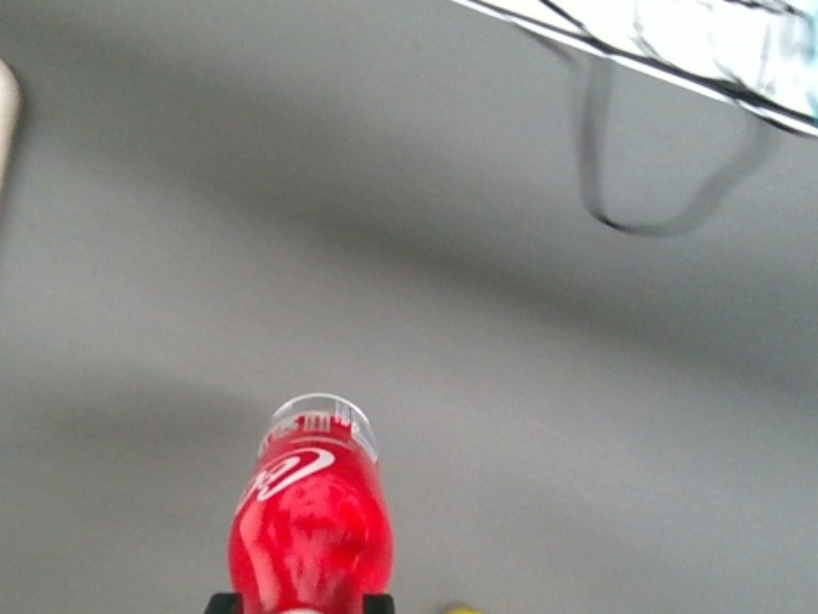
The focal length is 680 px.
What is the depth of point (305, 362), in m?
0.532
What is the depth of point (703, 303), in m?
0.531
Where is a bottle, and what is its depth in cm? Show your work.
Position in the image: (313, 532)
Edges: (235, 586), (385, 586)
Size in the image = 385 - 235 = 150 px
Physical size ≈ 3.8 cm
Distance from the camera = focal length * physical size / size in the image = 680 * 3.8 / 150 = 17.2 cm
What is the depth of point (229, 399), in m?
0.535
